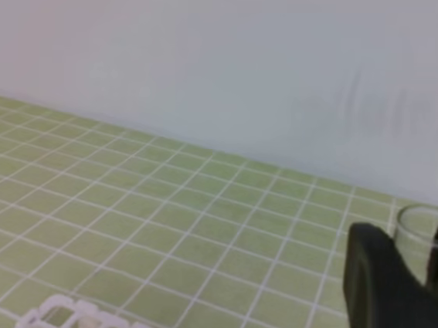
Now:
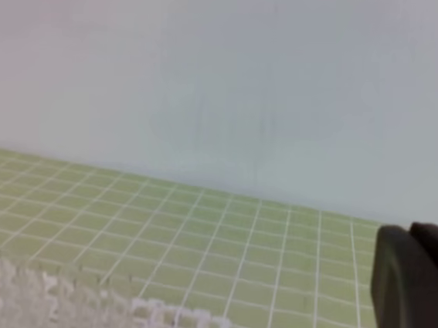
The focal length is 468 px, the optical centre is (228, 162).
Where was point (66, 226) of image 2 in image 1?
[184, 238]
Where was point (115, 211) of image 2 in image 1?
[243, 216]
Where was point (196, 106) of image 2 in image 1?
[352, 76]
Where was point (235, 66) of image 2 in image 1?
[419, 19]
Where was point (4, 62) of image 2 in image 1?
[110, 23]
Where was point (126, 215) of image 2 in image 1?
[257, 224]
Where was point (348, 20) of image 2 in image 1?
out of view
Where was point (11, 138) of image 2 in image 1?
[118, 114]
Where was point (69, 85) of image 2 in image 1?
[185, 50]
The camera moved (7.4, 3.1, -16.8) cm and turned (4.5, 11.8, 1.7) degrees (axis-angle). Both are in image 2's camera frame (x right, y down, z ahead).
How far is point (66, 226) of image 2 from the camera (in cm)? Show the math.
Same point in image 1: (184, 238)
Lens distortion: small
With the camera's turn undone = (184, 238) rotated by (-4.5, -11.8, -1.7) degrees = (85, 283)
Shift in y = 283 - 226 = 57 px
Pixels from centre = 283 - 162 = 121 px
Depth = (focal length · move down - pixels from centre · move ahead) / shift = (468 · 3.1 - 121 · (-16.8)) / 57 = (1450.8 - (-2032.8)) / 57 = 3483.6 / 57 = 61.1 cm
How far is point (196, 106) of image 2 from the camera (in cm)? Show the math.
Same point in image 1: (352, 76)
Lens distortion: small
With the camera's turn undone = (352, 76) rotated by (-4.5, -11.8, -1.7) degrees = (250, 114)
Shift in x = 250 - 196 = 54 px
Pixels from centre = 250 - 228 = 22 px
Depth = (focal length · move right - pixels from centre · move ahead) / shift = (468 · 7.4 - 22 · (-16.8)) / 54 = (3463.2 - (-369.6)) / 54 = 3832.8 / 54 = 71.0 cm
